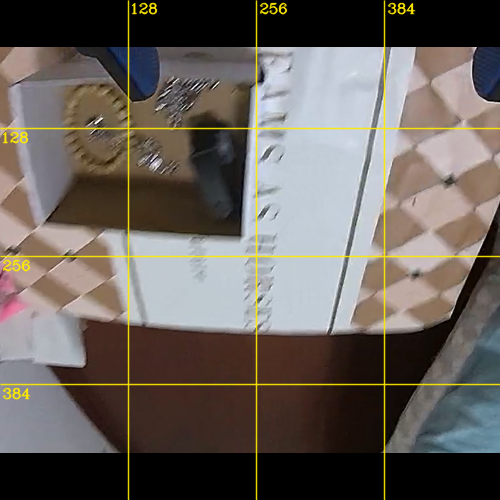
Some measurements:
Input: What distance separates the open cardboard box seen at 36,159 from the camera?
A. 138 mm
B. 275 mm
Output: B.
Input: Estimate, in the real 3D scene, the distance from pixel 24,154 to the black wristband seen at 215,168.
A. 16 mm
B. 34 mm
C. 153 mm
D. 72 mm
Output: C.
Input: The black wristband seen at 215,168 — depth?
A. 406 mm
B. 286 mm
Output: B.
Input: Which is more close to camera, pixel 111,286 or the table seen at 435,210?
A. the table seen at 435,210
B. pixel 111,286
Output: A.
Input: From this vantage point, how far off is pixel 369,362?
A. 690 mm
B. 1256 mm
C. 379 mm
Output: B.
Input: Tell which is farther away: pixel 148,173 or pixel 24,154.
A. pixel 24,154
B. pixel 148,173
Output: B.
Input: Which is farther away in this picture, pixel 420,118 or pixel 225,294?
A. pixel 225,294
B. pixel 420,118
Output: A.
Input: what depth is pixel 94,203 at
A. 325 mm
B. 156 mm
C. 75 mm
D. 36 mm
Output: A.
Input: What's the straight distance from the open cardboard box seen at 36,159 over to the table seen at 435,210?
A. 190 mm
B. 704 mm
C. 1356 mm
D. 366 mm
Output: D.
